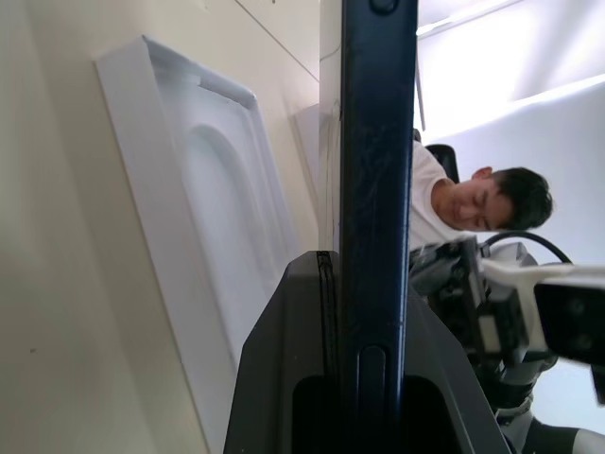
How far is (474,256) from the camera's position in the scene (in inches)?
8.18

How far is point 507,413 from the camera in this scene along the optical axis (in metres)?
0.314

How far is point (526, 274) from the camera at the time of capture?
214 millimetres

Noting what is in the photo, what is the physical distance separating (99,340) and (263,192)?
0.141 metres

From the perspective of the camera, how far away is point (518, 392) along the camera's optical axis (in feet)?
0.982

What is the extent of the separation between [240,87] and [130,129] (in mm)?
103

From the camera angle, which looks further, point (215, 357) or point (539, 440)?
point (539, 440)

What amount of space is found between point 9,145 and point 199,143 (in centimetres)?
8.8

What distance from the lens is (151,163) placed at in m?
0.140

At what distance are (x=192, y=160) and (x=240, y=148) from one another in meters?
0.056

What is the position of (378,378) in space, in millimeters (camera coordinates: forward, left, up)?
(58, -12, -24)

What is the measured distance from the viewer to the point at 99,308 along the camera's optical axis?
0.352ft

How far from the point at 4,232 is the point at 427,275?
0.639 feet

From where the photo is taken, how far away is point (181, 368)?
0.428 feet

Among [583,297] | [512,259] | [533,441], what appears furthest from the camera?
[533,441]

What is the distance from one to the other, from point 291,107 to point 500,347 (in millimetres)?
264

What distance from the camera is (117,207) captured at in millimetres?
124

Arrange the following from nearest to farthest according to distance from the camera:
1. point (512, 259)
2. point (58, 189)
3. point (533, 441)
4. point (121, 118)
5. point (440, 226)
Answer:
point (58, 189)
point (121, 118)
point (512, 259)
point (533, 441)
point (440, 226)

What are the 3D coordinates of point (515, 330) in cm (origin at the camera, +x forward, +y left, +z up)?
(19.9, -11.6, -5.6)

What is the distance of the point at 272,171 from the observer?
0.231 metres

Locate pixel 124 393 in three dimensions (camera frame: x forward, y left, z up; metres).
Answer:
(0.107, 0.051, -0.048)

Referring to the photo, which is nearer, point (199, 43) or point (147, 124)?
point (147, 124)

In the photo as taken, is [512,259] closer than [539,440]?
Yes
